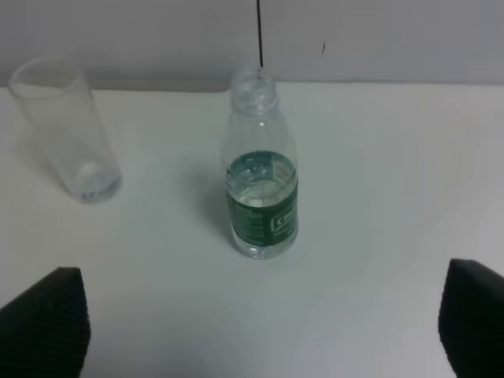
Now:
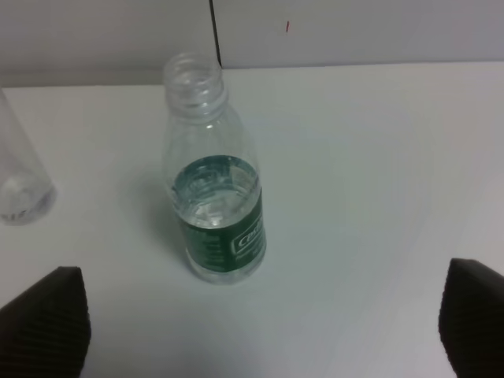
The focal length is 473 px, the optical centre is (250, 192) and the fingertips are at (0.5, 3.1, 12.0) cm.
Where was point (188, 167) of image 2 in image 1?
[242, 156]
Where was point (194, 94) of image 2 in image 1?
[253, 99]
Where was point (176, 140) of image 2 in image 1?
[235, 133]
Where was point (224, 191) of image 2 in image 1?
[265, 181]
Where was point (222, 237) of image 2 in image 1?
[264, 215]
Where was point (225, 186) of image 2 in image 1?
[266, 177]
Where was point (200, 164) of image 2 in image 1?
[249, 157]
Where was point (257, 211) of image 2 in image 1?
[293, 197]
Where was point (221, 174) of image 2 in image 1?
[264, 167]
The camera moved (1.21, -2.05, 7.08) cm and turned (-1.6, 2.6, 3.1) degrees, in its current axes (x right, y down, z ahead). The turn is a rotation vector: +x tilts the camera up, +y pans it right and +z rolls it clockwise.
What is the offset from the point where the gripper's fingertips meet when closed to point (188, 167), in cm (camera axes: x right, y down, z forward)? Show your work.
In image 1: (242, 156)
Lens distortion: small
Without the rotation = (242, 156) rotated by (1.6, -2.6, -3.1) degrees = (218, 144)
Disparity in x = 218 - 188 = 30 px
Pixels from centre = 218 - 250 = -32 px
Depth = (focal length * move right - pixels from centre * move ahead) / disparity = (473 * 1.21 - (-32) * 7.08) / 30 = (572.33 - (-226.56)) / 30 = 798.89 / 30 = 26.6 cm
Right of the camera = (x - centre x) * depth / focal length = (188 - 250) * 26.6 / 473 = -3.5 cm
Down from the camera = (y - centre y) * depth / focal length = (167 - 192) * 26.6 / 473 = -1.4 cm
From the fingertips = (right, down, depth) - fingertips = (-3.5, -1.4, 26.6) - (0.5, 3.1, 12.0) = (-4.0, -4.5, 14.6) cm
If I closed now, would that point be between the fingertips? no
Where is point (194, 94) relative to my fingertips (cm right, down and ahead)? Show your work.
In image 1: (253, 99)
Lens distortion: small
Without the rotation = (253, 99) rotated by (1.6, -2.6, -3.1) degrees = (226, 86)
Disparity in x = 226 - 194 = 32 px
Pixels from centre = 226 - 250 = -24 px
Depth = (focal length * move right - pixels from centre * move ahead) / disparity = (473 * 1.21 - (-24) * 7.08) / 32 = (572.33 - (-169.92)) / 32 = 742.25 / 32 = 23.2 cm
Right of the camera = (x - centre x) * depth / focal length = (194 - 250) * 23.2 / 473 = -2.7 cm
Down from the camera = (y - centre y) * depth / focal length = (94 - 192) * 23.2 / 473 = -4.8 cm
From the fingertips = (right, down, depth) - fingertips = (-2.7, -4.8, 23.2) - (0.5, 3.1, 12.0) = (-3.2, -7.9, 11.2) cm
If I closed now, would that point be between the fingertips? no
